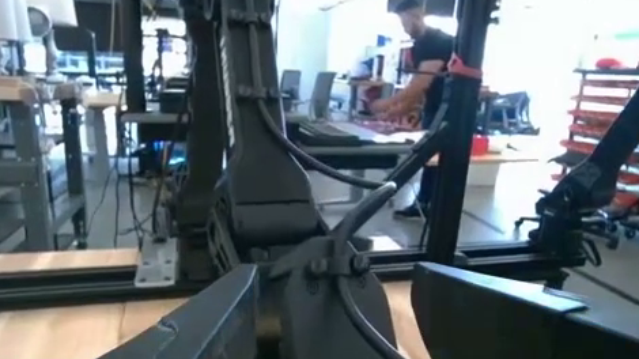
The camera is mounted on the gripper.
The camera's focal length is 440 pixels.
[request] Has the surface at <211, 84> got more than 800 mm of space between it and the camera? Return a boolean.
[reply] False
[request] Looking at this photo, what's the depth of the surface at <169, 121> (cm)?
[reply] 105.0 cm.
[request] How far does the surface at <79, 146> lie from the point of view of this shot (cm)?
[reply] 242.1 cm.
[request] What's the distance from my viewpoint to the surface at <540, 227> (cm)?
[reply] 76.9 cm.
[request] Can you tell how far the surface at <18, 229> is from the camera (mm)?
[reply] 2052 mm.
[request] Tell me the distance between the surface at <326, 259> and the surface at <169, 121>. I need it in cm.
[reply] 91.4 cm.
